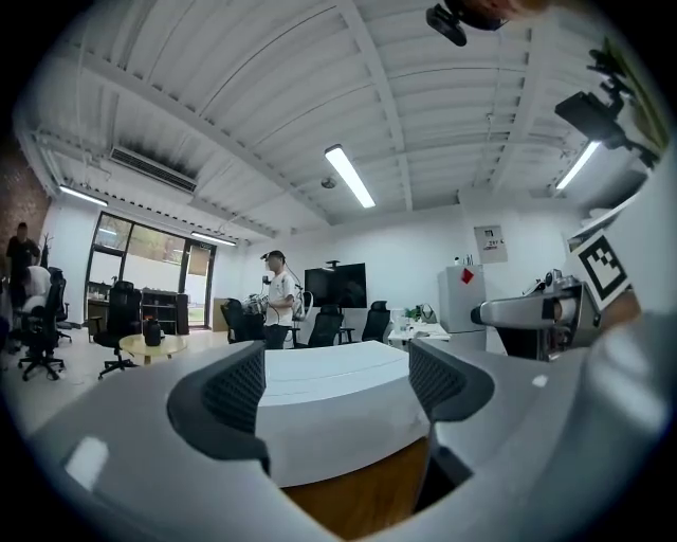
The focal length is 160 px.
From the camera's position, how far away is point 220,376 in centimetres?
4.3

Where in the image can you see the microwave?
[328,414]

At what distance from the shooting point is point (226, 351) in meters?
0.057

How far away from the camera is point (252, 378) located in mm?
60

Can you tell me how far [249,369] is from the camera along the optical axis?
2.34 inches
